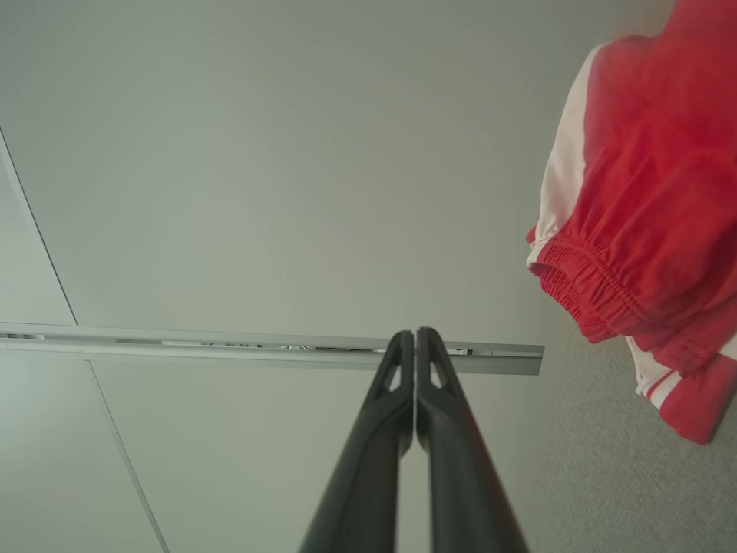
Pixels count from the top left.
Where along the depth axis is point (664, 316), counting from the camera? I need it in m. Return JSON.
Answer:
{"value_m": 0.154}
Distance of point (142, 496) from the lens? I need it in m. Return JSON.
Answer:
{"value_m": 1.015}
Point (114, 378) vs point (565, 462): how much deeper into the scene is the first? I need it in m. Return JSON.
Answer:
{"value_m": 0.596}
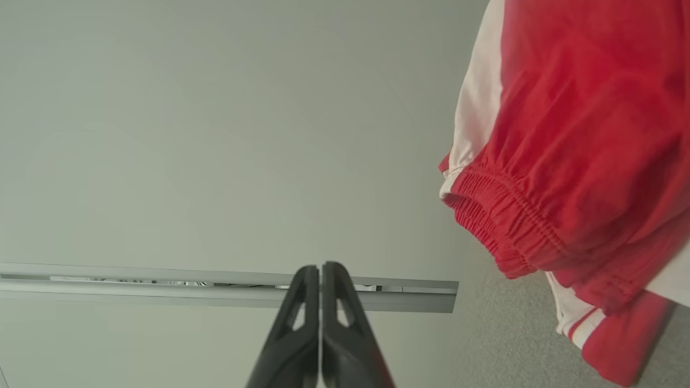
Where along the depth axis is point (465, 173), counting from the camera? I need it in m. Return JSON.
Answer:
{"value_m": 0.248}
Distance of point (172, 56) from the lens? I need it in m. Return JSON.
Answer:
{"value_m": 0.644}
